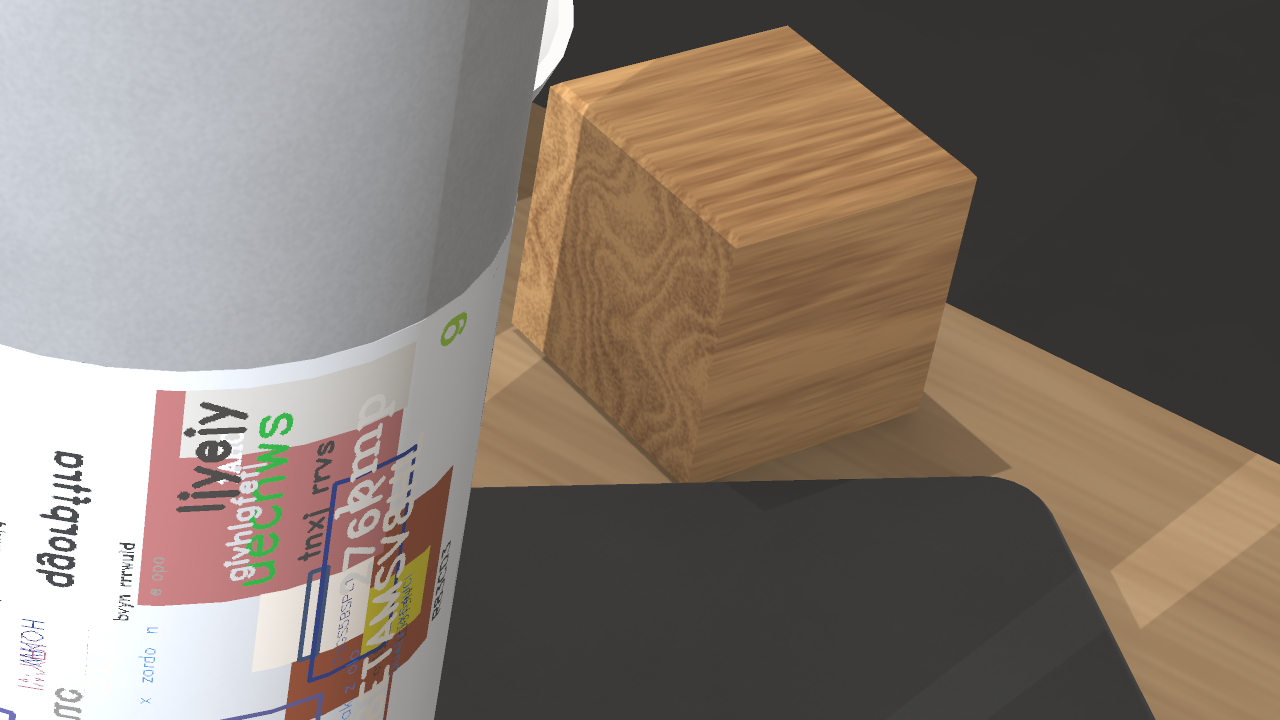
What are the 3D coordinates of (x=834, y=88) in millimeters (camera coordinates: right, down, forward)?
(36, -51, 639)

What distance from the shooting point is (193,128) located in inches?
13.99

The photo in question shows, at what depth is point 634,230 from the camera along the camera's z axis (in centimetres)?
61.7

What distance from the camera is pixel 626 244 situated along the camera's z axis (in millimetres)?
620

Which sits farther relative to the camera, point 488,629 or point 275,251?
point 488,629

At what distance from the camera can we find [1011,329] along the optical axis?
2.334m

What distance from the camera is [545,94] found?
8.160ft

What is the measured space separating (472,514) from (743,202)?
7.3 cm

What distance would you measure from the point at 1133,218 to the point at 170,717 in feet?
6.942

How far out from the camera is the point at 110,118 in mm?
354

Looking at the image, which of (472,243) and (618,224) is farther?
(618,224)

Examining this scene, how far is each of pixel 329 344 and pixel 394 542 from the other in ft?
0.123

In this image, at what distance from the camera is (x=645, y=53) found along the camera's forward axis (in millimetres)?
2556

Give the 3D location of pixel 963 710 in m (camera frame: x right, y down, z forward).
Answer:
(0.054, 0.059, 0.575)

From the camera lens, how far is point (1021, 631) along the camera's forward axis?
0.595m

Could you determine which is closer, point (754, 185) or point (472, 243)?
point (472, 243)

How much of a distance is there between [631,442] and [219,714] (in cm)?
23.6
